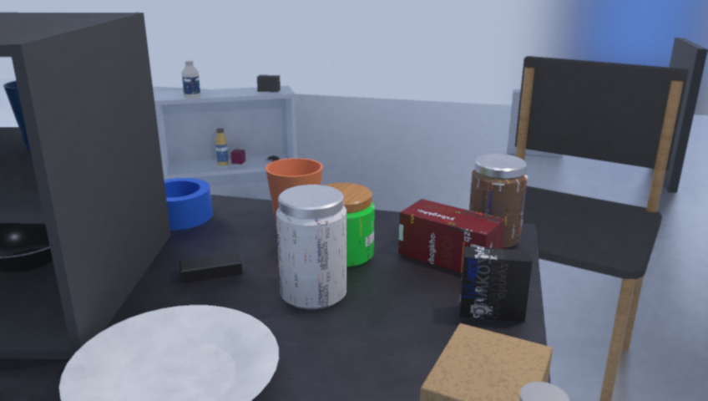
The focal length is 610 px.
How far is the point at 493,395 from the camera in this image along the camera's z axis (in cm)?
49.3

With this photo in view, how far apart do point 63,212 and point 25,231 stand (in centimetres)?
32.3

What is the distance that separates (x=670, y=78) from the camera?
1570 millimetres

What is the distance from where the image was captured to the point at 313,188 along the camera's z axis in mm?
741

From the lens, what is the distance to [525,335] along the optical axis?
2.255 feet

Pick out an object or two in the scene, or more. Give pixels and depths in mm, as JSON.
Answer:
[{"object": "jar", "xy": [500, 192], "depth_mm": 847}, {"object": "box", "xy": [495, 283], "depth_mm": 698}]

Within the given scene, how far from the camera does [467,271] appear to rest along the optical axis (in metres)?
0.698

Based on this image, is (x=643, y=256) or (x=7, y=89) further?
(x=643, y=256)

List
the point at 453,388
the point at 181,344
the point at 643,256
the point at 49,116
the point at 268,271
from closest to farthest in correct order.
the point at 453,388
the point at 49,116
the point at 181,344
the point at 268,271
the point at 643,256

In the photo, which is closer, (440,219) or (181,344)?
(181,344)

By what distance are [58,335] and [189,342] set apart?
145 millimetres

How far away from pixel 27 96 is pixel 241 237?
427 mm

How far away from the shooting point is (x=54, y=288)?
2.495 feet

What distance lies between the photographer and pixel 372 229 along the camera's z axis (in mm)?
837

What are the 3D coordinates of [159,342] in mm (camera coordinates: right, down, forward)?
(-211, 154, 664)

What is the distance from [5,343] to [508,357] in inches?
20.57

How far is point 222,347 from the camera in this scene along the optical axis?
2.159 ft

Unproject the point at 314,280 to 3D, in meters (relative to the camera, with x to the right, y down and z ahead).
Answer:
(-0.046, 0.093, 0.715)
